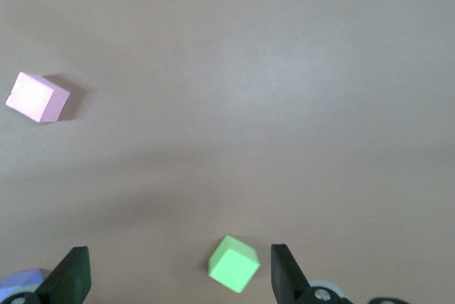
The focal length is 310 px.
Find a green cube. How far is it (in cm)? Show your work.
Position in the image: (233, 264)
Endpoints: (214, 251), (252, 276)
Apparent size = √((252 − 214)² + (276 − 251)²) = 45 px
True size ≈ 7.8 cm
Distance from the camera = focal length × true size / apparent size = 310 × 7.8 / 45 = 53.7 cm
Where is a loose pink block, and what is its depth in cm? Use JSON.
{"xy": [39, 96], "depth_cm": 49.3}
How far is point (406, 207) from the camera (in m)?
0.55
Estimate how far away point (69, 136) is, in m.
0.56
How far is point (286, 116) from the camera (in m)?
0.55
